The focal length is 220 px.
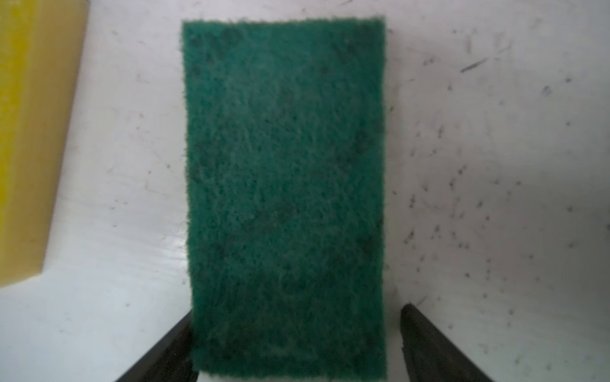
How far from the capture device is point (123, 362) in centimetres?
10.1

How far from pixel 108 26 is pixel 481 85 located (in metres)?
0.158

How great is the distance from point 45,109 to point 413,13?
5.92 inches

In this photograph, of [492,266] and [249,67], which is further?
[492,266]

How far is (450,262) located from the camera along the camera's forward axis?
97 mm

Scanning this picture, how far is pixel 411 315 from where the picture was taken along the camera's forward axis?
8.6 centimetres

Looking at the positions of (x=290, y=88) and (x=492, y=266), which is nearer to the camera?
(x=290, y=88)

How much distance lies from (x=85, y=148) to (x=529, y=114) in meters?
0.189

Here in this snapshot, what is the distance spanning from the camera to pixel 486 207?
9.5cm

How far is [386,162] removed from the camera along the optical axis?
9.5 centimetres

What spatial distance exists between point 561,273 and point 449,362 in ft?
0.252

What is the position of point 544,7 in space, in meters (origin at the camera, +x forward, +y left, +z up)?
(0.090, -0.097, 0.070)

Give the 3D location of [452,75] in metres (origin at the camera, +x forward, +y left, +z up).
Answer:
(0.092, -0.061, 0.045)

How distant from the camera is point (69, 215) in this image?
0.097 meters

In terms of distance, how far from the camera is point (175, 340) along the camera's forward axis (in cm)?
7.4

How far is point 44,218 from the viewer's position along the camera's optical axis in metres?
0.093

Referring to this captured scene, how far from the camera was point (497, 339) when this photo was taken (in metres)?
0.099

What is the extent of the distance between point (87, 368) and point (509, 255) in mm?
194

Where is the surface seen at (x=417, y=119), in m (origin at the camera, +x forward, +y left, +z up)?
(0.094, -0.047, 0.028)

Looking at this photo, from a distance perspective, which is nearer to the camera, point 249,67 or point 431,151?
point 249,67

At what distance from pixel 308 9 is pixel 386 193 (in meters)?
0.078
